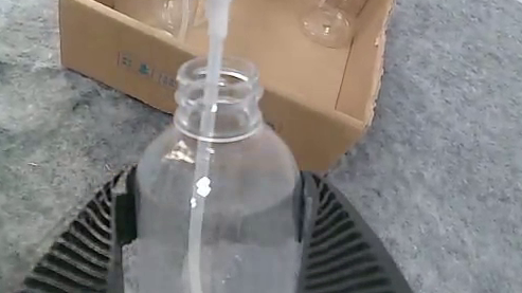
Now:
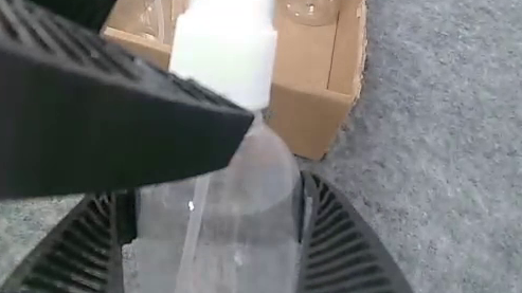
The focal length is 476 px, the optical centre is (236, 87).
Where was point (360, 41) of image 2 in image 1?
[376, 70]
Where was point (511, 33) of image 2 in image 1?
[516, 82]
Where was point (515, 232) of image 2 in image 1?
[499, 277]
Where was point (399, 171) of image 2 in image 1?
[395, 202]
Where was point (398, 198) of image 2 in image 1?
[391, 228]
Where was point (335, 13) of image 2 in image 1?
[349, 37]
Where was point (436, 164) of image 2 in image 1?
[431, 200]
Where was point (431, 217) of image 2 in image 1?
[420, 251]
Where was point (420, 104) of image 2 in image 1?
[422, 138]
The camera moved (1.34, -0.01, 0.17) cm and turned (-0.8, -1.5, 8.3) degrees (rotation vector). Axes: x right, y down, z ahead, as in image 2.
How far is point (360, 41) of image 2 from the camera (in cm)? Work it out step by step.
In image 1: (376, 70)
Lens distortion: small
Without the rotation = (376, 70) rotated by (0.8, 1.5, -8.3) degrees = (385, 42)
Disparity in x = 385 − 360 = 25 px
Pixels from centre = 385 − 236 = 149 px
Depth = (focal length × move right − pixels from centre × move ahead) ÷ disparity = (476 × 1.34 − 149 × 0.17) ÷ 25 = (637.84 − 25.33) ÷ 25 = 612.51 ÷ 25 = 24.5 cm
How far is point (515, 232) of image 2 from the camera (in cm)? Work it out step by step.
In image 1: (499, 277)
Lens distortion: small
Without the rotation = (499, 277) rotated by (0.8, 1.5, -8.3) degrees = (539, 231)
Disparity in x = 539 − 515 = 24 px
Pixels from centre = 539 − 236 = 303 px
Depth = (focal length × move right − pixels from centre × move ahead) ÷ disparity = (476 × 1.34 − 303 × 0.17) ÷ 24 = (637.84 − 51.51) ÷ 24 = 586.33 ÷ 24 = 24.4 cm
